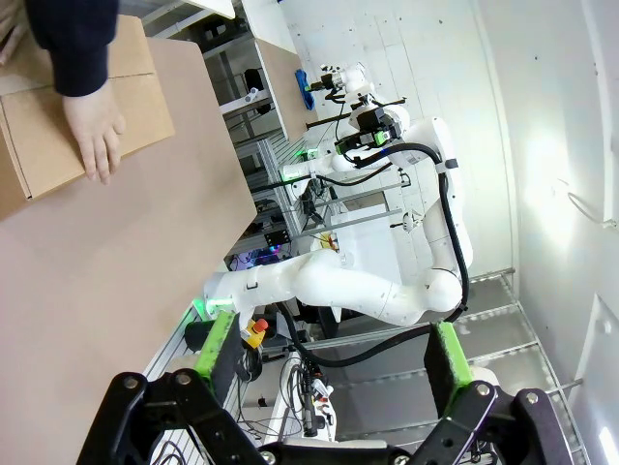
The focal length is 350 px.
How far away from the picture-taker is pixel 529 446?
0.232 ft

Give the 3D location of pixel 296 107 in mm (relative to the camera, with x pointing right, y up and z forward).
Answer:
(-79, 791, 2032)

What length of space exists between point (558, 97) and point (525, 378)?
227.6 cm

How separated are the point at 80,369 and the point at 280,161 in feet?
5.485

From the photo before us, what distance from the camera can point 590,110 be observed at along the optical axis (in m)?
1.451

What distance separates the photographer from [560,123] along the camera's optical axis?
6.086ft

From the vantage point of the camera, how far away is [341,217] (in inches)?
84.38

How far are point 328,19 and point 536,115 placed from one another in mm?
1995

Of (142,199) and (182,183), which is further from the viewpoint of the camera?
(182,183)

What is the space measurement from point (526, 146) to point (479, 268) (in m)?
1.555

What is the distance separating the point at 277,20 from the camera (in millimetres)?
2139

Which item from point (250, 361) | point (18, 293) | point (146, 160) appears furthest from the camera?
point (250, 361)

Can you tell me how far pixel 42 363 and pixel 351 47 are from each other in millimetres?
3261

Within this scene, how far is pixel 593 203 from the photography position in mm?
1685

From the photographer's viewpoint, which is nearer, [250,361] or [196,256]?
[196,256]

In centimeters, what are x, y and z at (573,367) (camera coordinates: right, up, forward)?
(224.2, -110.4, 223.7)

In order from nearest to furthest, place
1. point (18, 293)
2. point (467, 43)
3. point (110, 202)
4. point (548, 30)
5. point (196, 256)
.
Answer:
1. point (18, 293)
2. point (110, 202)
3. point (196, 256)
4. point (548, 30)
5. point (467, 43)

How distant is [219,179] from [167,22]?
5.386ft

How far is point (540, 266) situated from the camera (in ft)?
9.238

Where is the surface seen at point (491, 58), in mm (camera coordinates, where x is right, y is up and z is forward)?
(1678, 1644, 2634)

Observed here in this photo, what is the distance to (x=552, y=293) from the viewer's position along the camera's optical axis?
2.581 metres

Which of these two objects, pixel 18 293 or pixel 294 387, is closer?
pixel 18 293

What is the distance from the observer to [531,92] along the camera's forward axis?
2.137m
